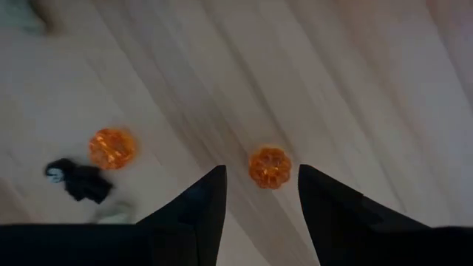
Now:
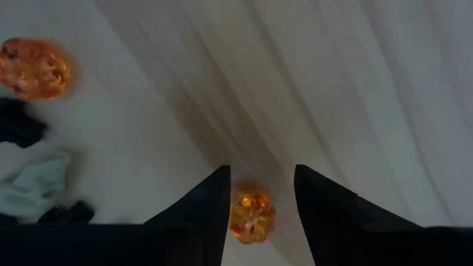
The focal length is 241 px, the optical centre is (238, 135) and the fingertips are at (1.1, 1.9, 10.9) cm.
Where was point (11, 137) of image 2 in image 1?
[88, 195]
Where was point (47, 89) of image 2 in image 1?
[119, 162]
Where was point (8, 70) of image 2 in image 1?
[96, 151]
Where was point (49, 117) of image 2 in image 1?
[115, 178]
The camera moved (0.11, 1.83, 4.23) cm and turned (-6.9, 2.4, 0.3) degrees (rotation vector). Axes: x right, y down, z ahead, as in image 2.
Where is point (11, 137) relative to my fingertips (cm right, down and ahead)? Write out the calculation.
Match in image 1: (88, 195)
Lens distortion: small
With the camera's turn undone = (88, 195) rotated by (6.9, -2.4, -0.3) degrees = (78, 167)
Shift in x = 78 - 11 = 67 px
Pixels from centre = 78 - 238 = -160 px
Depth = (focal length · move right - pixels from centre · move ahead) / shift = (241 · 0.11 - (-160) · 4.23) / 67 = (26.51 - (-676.8)) / 67 = 703.31 / 67 = 10.5 cm
Right of the camera ≈ -10.1 cm
Down from the camera ≈ 0.1 cm
From the fingertips = (right, down, depth) - fingertips = (-10.1, 0.1, 10.5) - (1.1, 1.9, 10.9) = (-11.2, -1.8, -0.4) cm
Is that point where the fingertips would close? no
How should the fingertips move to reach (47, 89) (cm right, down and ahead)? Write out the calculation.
Match in image 1: (119, 162)
Lens distortion: small
With the camera's turn undone = (119, 162) rotated by (6.9, -2.4, -0.3) degrees = (107, 134)
Shift in x = 107 - 47 = 60 px
Pixels from centre = 107 - 238 = -131 px
Depth = (focal length · move right - pixels from centre · move ahead) / shift = (241 · 0.11 - (-131) · 4.23) / 60 = (26.51 - (-554.13)) / 60 = 580.64 / 60 = 9.7 cm
Right of the camera = (x - centre x) · depth / focal length = (47 - 238) · 9.7 / 241 = -7.7 cm
Down from the camera = (y - centre y) · depth / focal length = (89 - 135) · 9.7 / 241 = -1.9 cm
From the fingertips = (right, down, depth) - fingertips = (-7.7, -1.9, 9.7) - (1.1, 1.9, 10.9) = (-8.8, -3.8, -1.2) cm
Is that point where the fingertips would close? no
